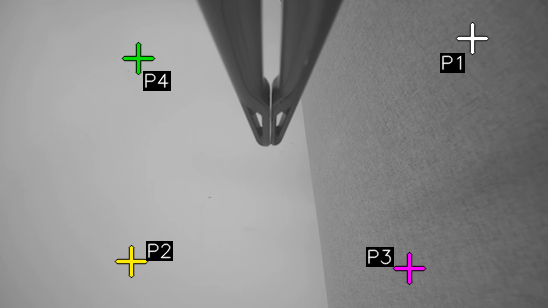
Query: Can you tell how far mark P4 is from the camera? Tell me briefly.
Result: About 0.640 metres from the camera.
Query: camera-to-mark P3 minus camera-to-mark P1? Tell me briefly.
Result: Around 0.051 metres, I think.
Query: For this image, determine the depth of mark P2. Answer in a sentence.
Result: The depth is 0.430 metres.
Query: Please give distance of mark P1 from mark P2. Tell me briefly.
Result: Around 0.615 metres, point to point.
